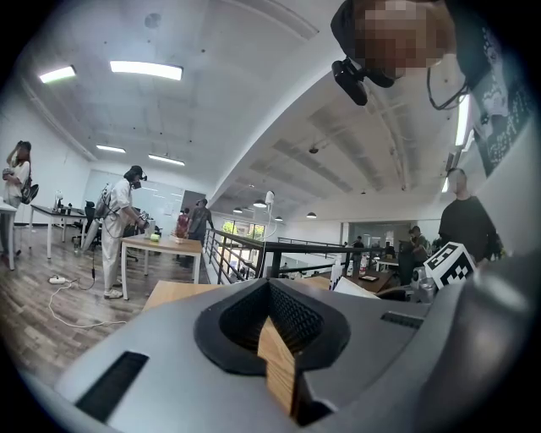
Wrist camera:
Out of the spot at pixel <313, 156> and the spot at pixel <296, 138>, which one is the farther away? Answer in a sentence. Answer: The farther one is the spot at pixel <313, 156>.
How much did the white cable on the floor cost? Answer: Can't tell from the photo.
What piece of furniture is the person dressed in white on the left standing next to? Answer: The person in white is standing next to a table with a wooden top.
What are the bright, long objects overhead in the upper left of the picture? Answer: Ceiling lights
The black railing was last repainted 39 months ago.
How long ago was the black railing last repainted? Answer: It was last repainted 39 months ago.
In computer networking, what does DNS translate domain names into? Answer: IP addresses
